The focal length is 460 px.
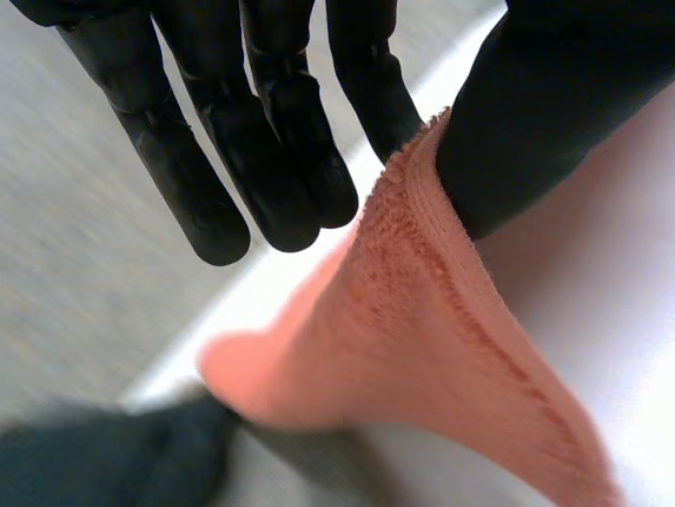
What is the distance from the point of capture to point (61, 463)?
262mm

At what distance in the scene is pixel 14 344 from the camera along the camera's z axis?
1.859 feet

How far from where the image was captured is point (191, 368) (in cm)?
54.3

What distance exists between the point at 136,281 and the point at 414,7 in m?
0.682

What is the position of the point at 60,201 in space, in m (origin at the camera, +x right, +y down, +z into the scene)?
(-0.350, -0.066, 0.586)

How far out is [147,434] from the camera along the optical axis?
29.6cm

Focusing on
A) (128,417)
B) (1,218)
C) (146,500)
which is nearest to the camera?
(146,500)

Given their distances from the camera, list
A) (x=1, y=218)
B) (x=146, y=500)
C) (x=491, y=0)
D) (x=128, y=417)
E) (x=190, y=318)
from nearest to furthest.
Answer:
(x=146, y=500) → (x=128, y=417) → (x=1, y=218) → (x=190, y=318) → (x=491, y=0)

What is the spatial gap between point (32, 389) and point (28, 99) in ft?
1.176

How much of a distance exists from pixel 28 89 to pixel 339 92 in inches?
17.42

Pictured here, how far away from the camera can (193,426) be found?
317 millimetres

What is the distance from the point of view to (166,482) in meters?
0.273

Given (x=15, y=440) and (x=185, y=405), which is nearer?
(x=15, y=440)

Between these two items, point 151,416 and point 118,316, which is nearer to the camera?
point 151,416

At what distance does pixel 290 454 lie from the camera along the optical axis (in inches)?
11.08

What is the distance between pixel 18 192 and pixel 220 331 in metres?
0.299

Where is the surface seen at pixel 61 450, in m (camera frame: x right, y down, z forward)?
(-0.162, 0.116, 0.272)

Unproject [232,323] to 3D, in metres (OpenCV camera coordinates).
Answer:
(-0.127, 0.085, 0.560)

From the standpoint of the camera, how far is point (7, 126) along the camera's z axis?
556 mm

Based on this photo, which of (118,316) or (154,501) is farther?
(118,316)

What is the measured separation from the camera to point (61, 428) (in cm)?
29.0

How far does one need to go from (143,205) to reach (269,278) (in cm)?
20.7

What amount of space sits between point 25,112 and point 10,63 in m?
0.058
